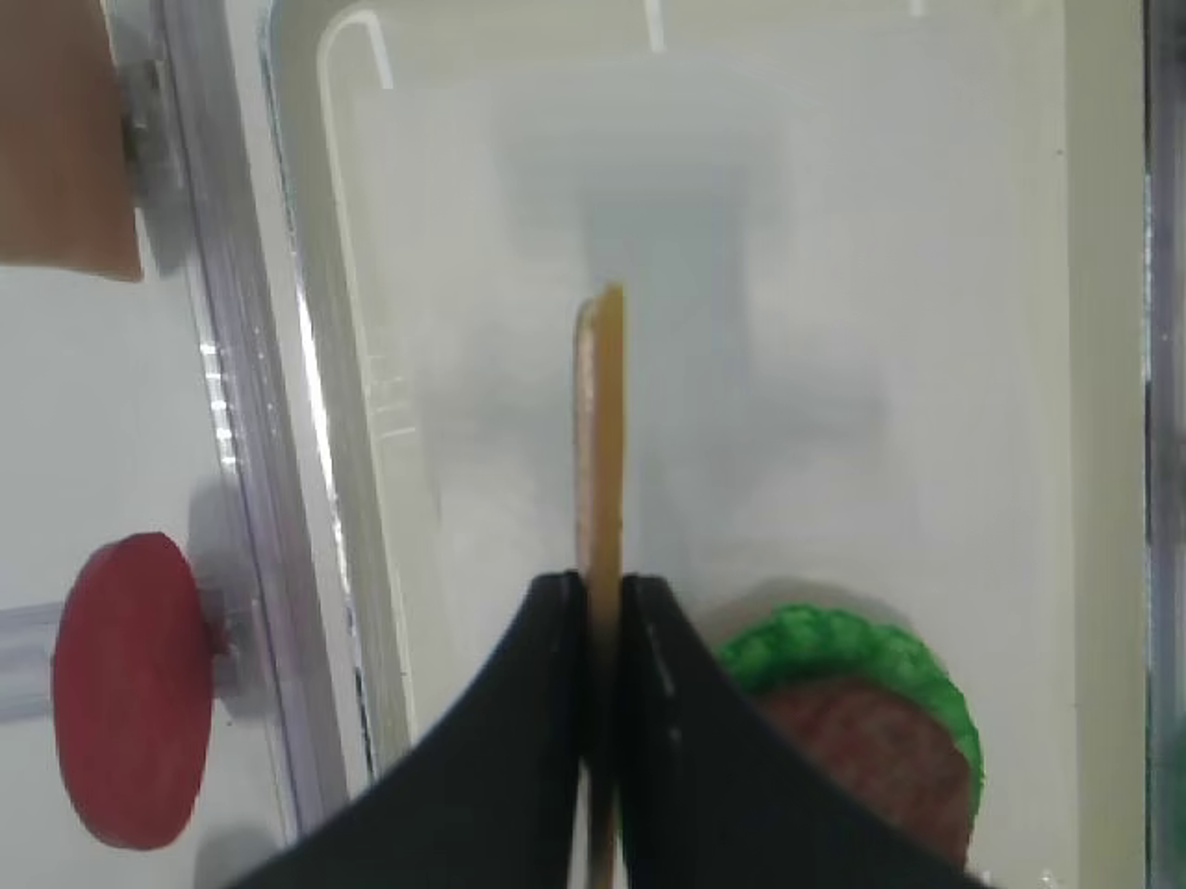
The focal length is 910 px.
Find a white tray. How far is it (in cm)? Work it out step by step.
Pixel: (862, 208)
Edges: (323, 443), (1140, 443)
Span in pixels = 1140 - 323 = 817 px
Real span: about 26.4 cm
Distance = focal length * real span / span in pixels = 910 * 26.4 / 817 = 29.4 cm
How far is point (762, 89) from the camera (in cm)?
28.0
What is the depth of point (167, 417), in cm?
27.3
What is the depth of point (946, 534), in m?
0.31
